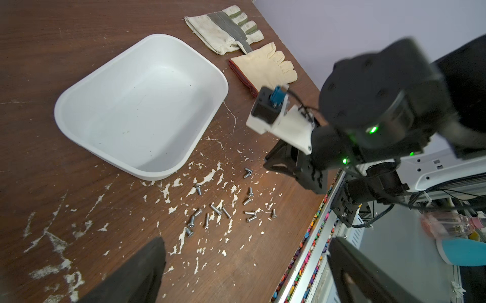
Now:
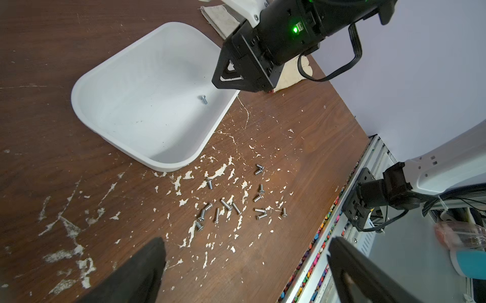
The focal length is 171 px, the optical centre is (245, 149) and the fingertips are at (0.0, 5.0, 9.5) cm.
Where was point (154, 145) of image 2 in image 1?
[140, 155]
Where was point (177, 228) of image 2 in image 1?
[167, 235]
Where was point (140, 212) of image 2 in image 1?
[128, 222]
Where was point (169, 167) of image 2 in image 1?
[157, 176]
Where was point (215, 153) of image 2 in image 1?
[203, 159]
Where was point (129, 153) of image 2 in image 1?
[116, 164]
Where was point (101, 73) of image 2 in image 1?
[85, 86]
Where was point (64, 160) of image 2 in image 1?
[49, 175]
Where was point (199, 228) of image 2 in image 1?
[189, 234]
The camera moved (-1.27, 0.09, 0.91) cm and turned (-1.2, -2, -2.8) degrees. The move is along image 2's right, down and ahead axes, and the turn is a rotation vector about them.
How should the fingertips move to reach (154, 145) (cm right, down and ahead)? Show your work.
Same point in image 1: (140, 155)
Lens distortion: small
Without the rotation = (140, 155) rotated by (1.2, 2, 2.8) degrees = (148, 146)
Disparity in x = 148 - 154 = -6 px, too small to triangulate
Depth by eye ≈ 27.1 cm
Right of the camera = (x - centre x) · depth / focal length = (154 - 245) · 27.1 / 171 = -14.4 cm
Down from the camera = (y - centre y) · depth / focal length = (145 - 149) · 27.1 / 171 = -0.6 cm
Offset = (right, down, depth) - fingertips = (-14.4, -0.6, 27.1) - (0.0, 5.0, 9.5) = (-14.4, -5.6, 17.6) cm
Would the fingertips close on that exact spot? no
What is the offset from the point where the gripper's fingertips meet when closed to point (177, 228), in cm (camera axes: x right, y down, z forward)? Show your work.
Same point in image 1: (167, 235)
Lens distortion: small
Without the rotation = (167, 235) rotated by (1.2, 2, 2.8) degrees = (171, 226)
Disparity in x = 171 - 177 = -6 px, too small to triangulate
Depth by eye ≈ 25.0 cm
Right of the camera ≈ -10.0 cm
Down from the camera ≈ 10.8 cm
Offset = (right, down, depth) - fingertips = (-10.0, 10.8, 25.0) - (0.0, 5.0, 9.5) = (-10.0, 5.8, 15.5) cm
Would the fingertips close on that exact spot? no
